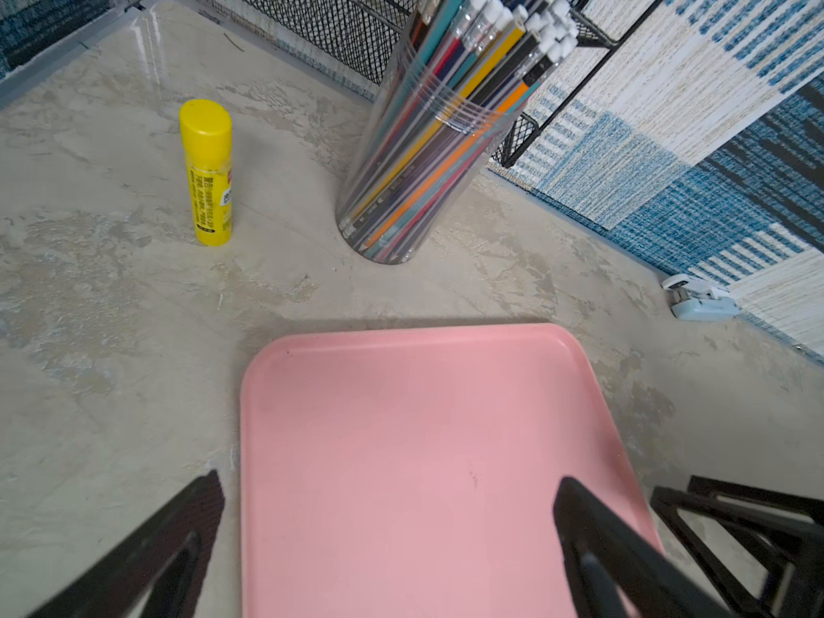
**Question:** Please, the length of the yellow glue stick?
A. 4.5 centimetres
B. 9.3 centimetres
**Answer:** B.

**Question:** What's the depth to the small stapler?
A. 42.7 centimetres
B. 9.8 centimetres
C. 20.4 centimetres
**Answer:** A.

**Question:** To grasp the yellow glue stick, what opening width is needed?
A. 4.7 centimetres
B. 17.0 centimetres
C. 8.9 centimetres
D. 2.4 centimetres
**Answer:** D.

**Question:** Estimate how far from the lens the yellow glue stick is.
A. 10.1 centimetres
B. 19.3 centimetres
**Answer:** B.

